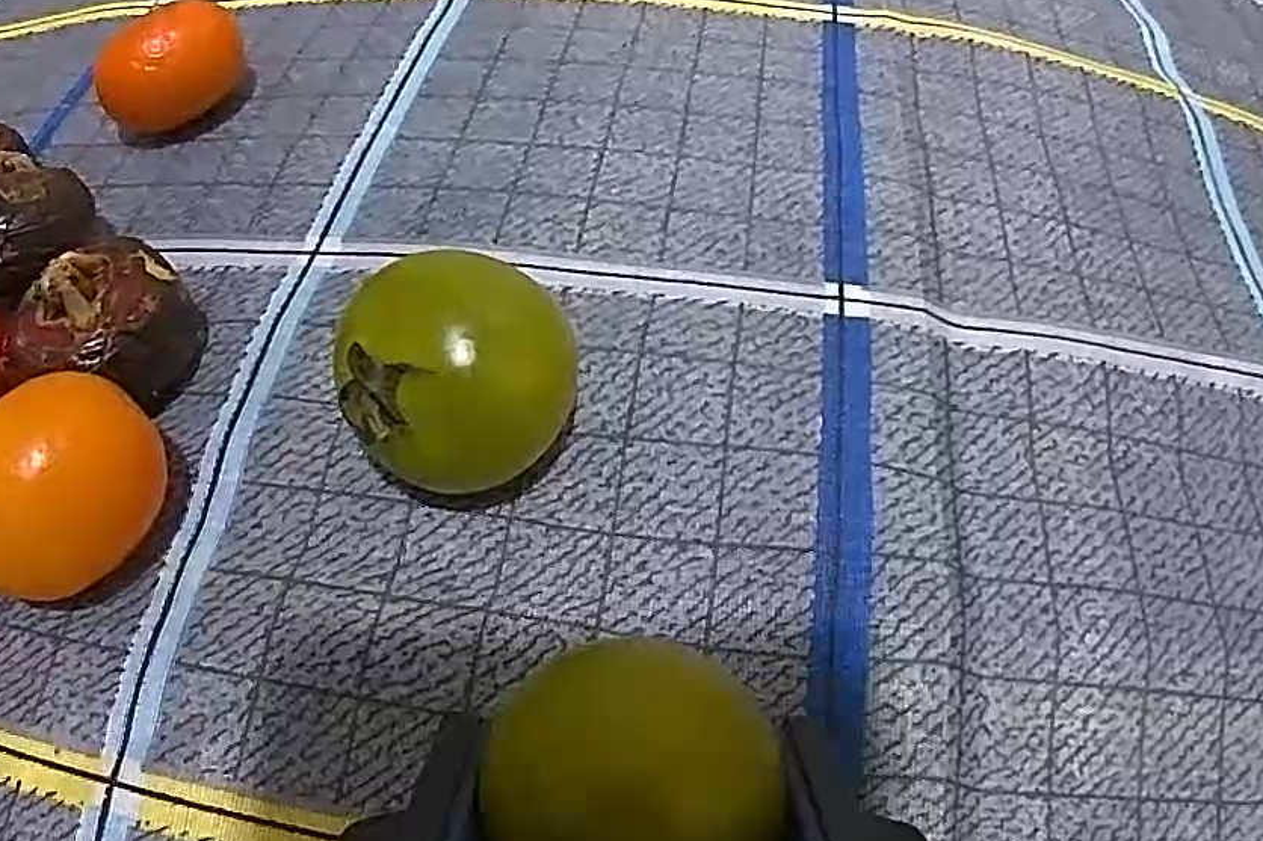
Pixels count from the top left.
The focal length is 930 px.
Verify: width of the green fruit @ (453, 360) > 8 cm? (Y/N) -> N
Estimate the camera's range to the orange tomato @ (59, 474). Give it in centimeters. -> approx. 11.8 cm
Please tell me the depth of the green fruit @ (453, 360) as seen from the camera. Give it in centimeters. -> approx. 12.4 cm
